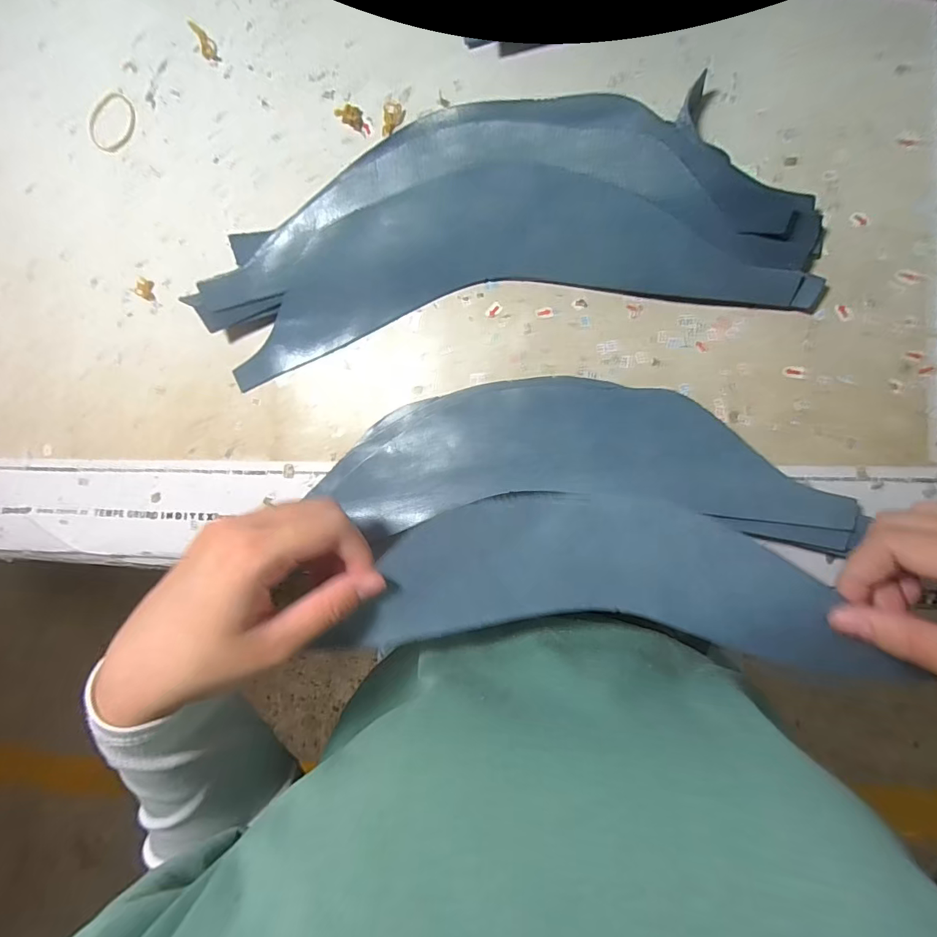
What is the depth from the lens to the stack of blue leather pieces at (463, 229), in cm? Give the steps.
Opposite edges: (183, 301), (819, 212)
Physical size across the line of sight: about 38.0 cm
Size in pixels = sqrt((819 - 183)^2 + (301 - 212)^2) = 642 px
Focal length: about 470 px
Distance = focal length * physical size / size in pixels = 470 * 38.0 / 642 = 27.8 cm
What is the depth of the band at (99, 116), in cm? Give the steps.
Opposite edges: (112, 92), (112, 154)
Physical size across the line of sight: about 4.4 cm
Size in pixels = 154 - 92 = 62 px
Distance = focal length * physical size / size in pixels = 470 * 4.4 / 62 = 33.4 cm
